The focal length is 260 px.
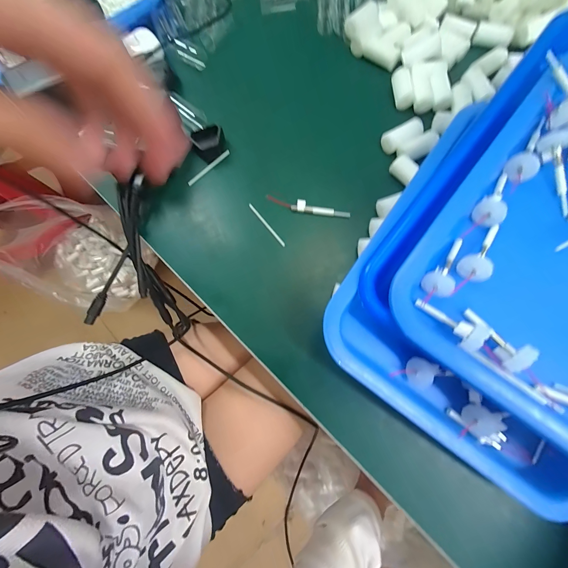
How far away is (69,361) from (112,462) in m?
0.16

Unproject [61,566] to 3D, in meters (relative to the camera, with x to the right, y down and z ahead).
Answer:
(-0.143, 0.181, 0.170)

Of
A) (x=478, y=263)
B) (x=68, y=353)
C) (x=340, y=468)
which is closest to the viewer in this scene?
(x=478, y=263)

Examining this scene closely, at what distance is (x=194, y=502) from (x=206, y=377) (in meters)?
0.15

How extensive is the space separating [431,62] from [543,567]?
0.49 meters

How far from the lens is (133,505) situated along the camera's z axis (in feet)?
0.88

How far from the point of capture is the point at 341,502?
359 mm

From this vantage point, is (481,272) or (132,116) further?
(481,272)

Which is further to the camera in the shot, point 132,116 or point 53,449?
point 53,449

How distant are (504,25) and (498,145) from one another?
25.6cm

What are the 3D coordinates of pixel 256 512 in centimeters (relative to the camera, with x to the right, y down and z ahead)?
(-8.7, 72.9, 84.4)

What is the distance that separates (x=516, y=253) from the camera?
0.21 meters

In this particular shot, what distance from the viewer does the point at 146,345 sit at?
447 mm

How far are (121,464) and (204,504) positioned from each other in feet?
0.38

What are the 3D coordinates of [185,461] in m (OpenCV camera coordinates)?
(-0.125, 0.226, 0.336)

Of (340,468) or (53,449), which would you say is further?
(340,468)

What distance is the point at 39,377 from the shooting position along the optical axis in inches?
12.44

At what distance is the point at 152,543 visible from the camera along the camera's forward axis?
0.30m

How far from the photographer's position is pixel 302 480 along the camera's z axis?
565mm

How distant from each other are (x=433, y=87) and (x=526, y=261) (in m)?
0.22

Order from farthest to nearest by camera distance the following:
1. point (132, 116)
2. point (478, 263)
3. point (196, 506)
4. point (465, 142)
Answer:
point (196, 506) → point (465, 142) → point (478, 263) → point (132, 116)

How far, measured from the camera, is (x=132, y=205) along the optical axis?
273 mm

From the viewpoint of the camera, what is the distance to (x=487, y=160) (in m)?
0.20
